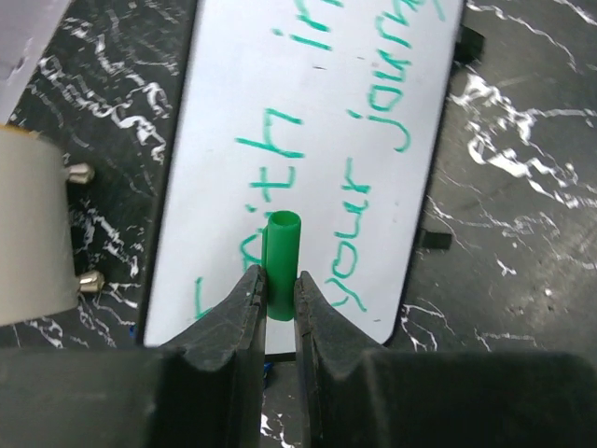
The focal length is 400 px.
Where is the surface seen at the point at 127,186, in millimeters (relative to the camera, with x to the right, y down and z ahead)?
(-195, -43, 452)

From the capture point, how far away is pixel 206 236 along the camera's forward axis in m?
0.223

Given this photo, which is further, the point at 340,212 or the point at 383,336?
the point at 383,336

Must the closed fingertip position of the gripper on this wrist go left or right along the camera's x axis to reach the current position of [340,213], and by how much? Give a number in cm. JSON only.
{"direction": "right", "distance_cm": 3.6}

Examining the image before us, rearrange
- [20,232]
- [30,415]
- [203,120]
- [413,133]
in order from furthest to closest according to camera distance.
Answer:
1. [20,232]
2. [413,133]
3. [203,120]
4. [30,415]

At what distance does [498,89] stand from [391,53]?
112mm

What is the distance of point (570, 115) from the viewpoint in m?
0.315

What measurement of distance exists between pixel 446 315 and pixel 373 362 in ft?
1.082

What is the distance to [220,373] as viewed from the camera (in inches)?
1.75

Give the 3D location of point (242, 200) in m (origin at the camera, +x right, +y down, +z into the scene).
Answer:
(-0.033, -0.014, 0.232)

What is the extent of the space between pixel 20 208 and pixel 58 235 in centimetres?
5.3

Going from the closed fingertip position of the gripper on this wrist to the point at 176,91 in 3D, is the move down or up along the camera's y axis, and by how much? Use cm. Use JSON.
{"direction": "up", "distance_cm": 8.6}

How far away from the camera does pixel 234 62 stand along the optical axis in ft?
0.709

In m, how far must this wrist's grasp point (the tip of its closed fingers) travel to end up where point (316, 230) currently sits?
0.120

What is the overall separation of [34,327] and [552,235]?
1.884ft

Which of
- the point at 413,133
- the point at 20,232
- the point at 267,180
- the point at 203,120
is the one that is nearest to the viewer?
the point at 203,120

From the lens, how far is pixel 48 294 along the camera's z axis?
35.7 centimetres

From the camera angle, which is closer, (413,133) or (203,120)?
(203,120)

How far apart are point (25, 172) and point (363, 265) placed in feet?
0.996

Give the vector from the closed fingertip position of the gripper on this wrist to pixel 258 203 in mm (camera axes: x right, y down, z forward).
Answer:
(-17, -31, 90)

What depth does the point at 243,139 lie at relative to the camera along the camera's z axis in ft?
0.743

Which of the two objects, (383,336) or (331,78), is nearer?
(331,78)

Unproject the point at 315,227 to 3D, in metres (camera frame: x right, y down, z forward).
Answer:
(0.011, 0.002, 0.266)

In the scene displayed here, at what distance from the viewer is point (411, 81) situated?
296mm

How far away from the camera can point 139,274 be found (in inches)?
17.44

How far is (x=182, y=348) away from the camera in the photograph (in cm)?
7.2

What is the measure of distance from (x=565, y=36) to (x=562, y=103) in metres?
0.052
